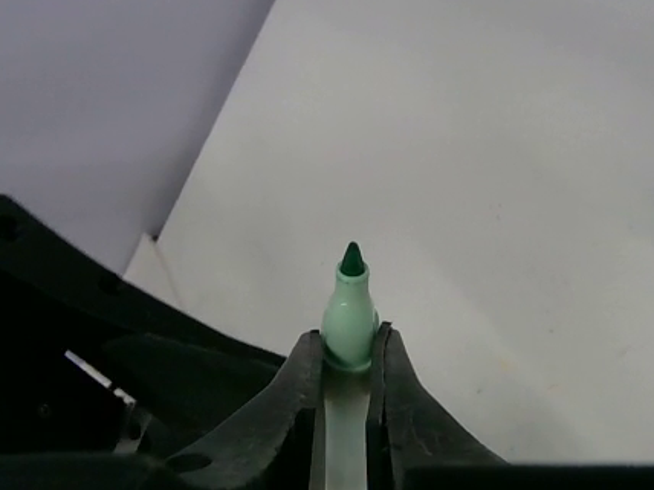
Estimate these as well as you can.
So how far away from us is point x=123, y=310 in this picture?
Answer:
18.6 centimetres.
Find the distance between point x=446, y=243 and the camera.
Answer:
Maybe 36.4 centimetres.
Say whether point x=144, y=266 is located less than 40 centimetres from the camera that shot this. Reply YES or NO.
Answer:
NO
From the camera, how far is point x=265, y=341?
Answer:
Approximately 49.5 centimetres.
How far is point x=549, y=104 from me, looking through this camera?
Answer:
That's 32.6 centimetres.
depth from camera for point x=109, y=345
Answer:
18.6 centimetres, roughly.
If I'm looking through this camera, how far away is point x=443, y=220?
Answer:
Estimated at 36.9 centimetres.
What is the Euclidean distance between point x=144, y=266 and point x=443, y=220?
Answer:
approx 43.3 centimetres
